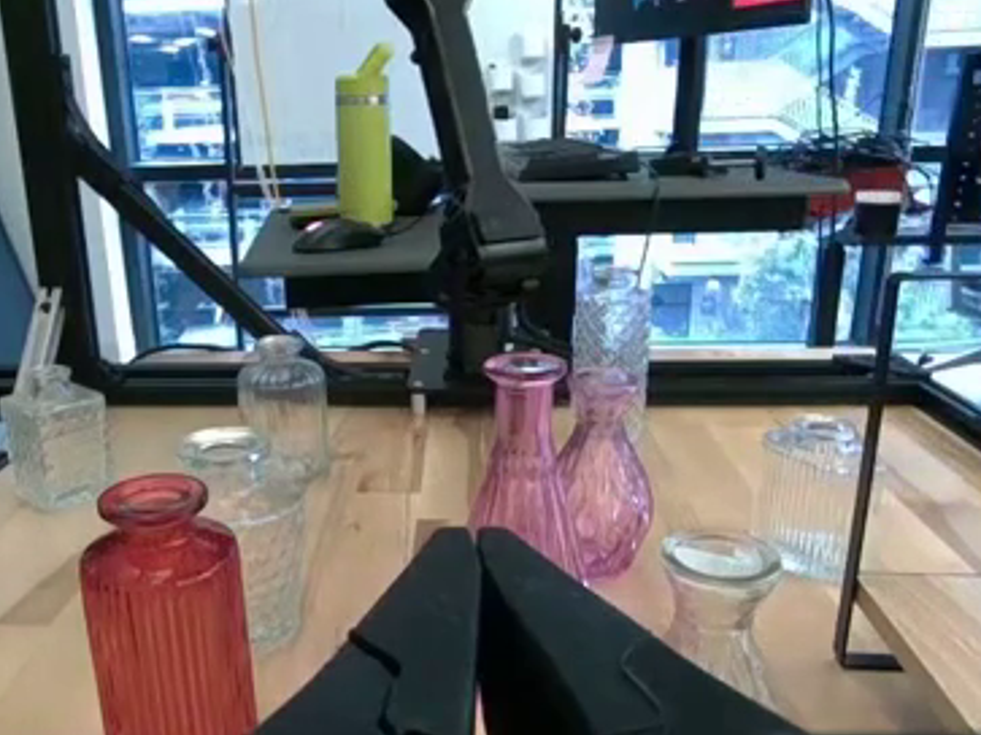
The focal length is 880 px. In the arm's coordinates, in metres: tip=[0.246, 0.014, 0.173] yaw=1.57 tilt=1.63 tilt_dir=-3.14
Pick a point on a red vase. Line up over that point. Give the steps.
Red vase: pixel (158, 571)
Spot straight below the gripper: below the image
Offset right in the image ~ -0.087 m
Offset up in the image ~ 0.147 m
Image right, in the arm's axes = (cos(yaw), sin(yaw)) = (cos(1.57), sin(1.57)) = (0.001, 1.000)
Image up, in the arm's axes = (-sin(yaw), cos(yaw)) = (-1.000, 0.001)
Move = offset right * image right + offset up * image up = -0.087 * (0.001, 1.000) + 0.147 * (-1.000, 0.001) = (-0.147, -0.087) m
Goal = tip + move = (0.246, 0.014) + (-0.147, -0.087) = (0.099, -0.073) m
Length of the move = sqrt((-0.147)**2 + (-0.087)**2) = 0.171 m
Lined up before the move (within 0.02 m)? 0.171 >= 0.02, so no
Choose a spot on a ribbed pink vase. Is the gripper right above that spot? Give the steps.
Ribbed pink vase: pixel (520, 503)
Spot straight below the gripper: below the image
Offset right in the image ~ 0.040 m
Offset up in the image ~ 0.256 m
Image right, in the arm's axes = (cos(yaw), sin(yaw)) = (cos(1.57), sin(1.57)) = (0.001, 1.000)
Image up, in the arm's axes = (-sin(yaw), cos(yaw)) = (-1.000, 0.001)
Move = offset right * image right + offset up * image up = 0.040 * (0.001, 1.000) + 0.256 * (-1.000, 0.001) = (-0.256, 0.040) m
Goal = tip + move = (0.246, 0.014) + (-0.256, 0.040) = (-0.010, 0.054) m
Length of the move = sqrt((-0.256)**2 + 0.040**2) = 0.259 m
Lined up (within 0.02 m)? 0.259 >= 0.02, so no
